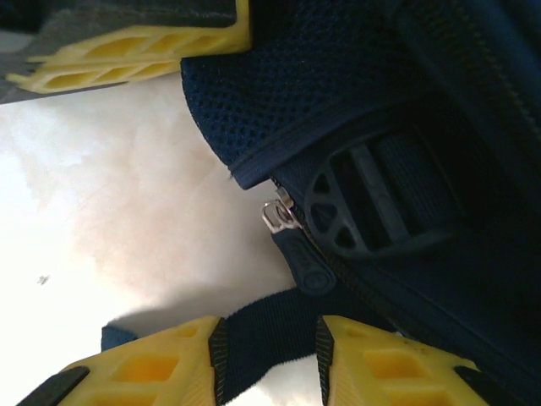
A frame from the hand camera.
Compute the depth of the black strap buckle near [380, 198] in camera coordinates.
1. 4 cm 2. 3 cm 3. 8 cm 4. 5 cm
3.
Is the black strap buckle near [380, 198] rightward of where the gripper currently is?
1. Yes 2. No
1.
